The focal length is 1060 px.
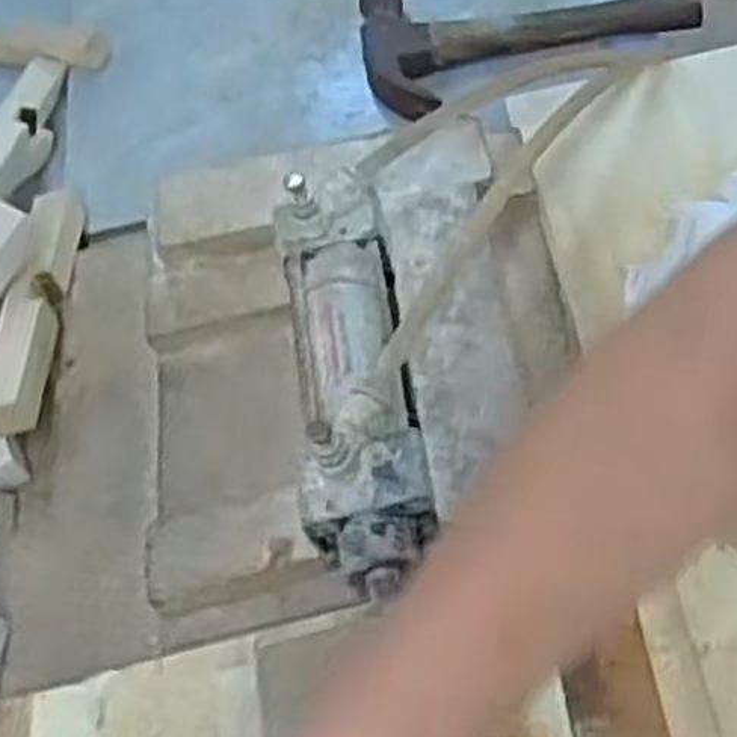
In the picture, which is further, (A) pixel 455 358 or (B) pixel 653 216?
(B) pixel 653 216

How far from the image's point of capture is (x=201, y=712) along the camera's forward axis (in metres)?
0.40

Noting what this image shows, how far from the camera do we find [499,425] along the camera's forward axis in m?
0.40

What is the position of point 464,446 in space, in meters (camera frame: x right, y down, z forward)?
(0.036, 0.028, 0.402)

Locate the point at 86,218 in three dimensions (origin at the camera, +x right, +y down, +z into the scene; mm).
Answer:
(-144, -80, 570)

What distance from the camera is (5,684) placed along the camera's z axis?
0.45m

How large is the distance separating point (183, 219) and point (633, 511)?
26.7cm

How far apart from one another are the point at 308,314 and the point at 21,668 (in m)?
0.17

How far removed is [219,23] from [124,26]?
56mm

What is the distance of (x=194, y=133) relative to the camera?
58.9 cm

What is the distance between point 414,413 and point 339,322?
0.05 meters

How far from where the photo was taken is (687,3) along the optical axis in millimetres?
543

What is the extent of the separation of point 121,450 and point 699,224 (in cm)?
26.5

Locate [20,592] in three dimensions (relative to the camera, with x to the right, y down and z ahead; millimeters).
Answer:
(-136, 86, 469)

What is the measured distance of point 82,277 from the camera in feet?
1.76

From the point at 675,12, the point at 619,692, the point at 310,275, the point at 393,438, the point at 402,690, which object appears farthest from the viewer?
the point at 675,12

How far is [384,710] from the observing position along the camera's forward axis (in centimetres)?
28.1

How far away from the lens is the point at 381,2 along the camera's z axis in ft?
1.89

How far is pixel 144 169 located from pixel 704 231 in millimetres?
306

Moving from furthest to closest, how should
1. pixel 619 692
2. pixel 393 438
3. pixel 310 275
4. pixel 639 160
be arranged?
pixel 639 160 → pixel 310 275 → pixel 393 438 → pixel 619 692

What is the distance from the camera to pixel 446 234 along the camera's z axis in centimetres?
44.8

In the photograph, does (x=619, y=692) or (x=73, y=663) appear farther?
(x=73, y=663)

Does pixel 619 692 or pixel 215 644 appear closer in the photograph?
pixel 619 692
